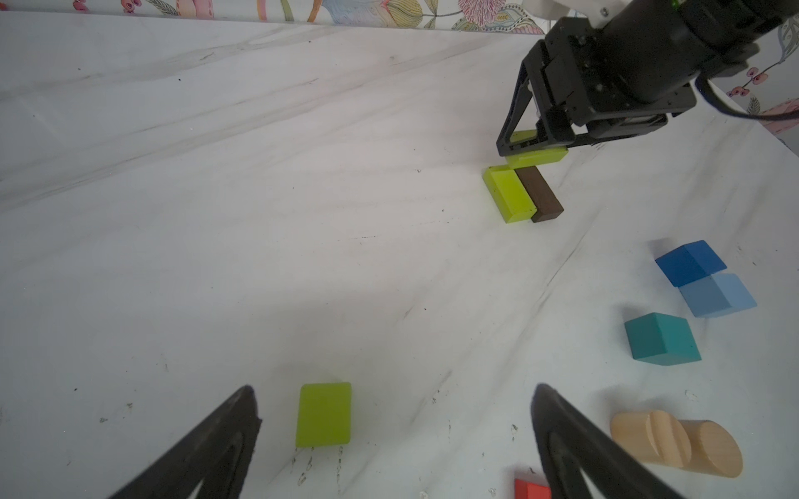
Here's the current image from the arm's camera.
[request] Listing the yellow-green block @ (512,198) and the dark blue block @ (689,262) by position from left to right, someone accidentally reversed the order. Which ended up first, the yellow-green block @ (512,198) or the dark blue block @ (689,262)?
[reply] the dark blue block
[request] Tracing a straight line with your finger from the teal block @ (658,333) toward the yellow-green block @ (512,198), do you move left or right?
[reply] left
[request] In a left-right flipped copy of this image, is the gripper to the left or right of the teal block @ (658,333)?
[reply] right
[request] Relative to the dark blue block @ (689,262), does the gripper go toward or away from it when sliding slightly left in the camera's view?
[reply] away from
